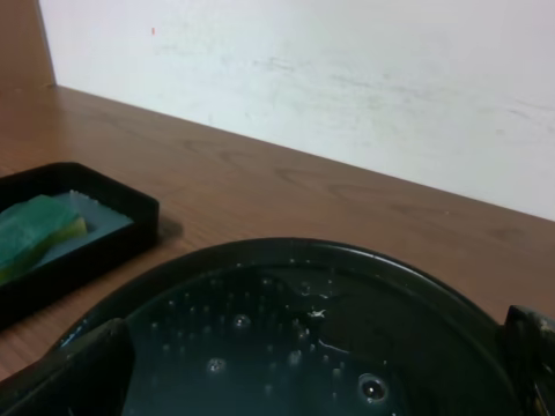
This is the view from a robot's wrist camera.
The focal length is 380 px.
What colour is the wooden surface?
Brown

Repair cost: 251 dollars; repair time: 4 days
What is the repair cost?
251 dollars

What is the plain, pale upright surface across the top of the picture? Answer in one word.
Wall

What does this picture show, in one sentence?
A dark, round, glossy container dotted with droplets or bubbles sits on a brown wooden surface, with a black tray holding a green and yellow item to its left and a white wall behind.

What is the depth value of the surface at (519, 282)? Answer in a sentence.
I'd say 0.39m.

How far away from the viewer does the surface at (309, 228) sit? Tell me briefly.
Looks like 0.46m.

If I'm looking through this camera, how far away is the white wall seen at (404, 94)? Answer in a sentence.
I'd estimate 0.54m.

Which sits further from the lens, the surface at (130, 106) or the surface at (251, 194)? Answer in a sentence.
The surface at (130, 106) is further.

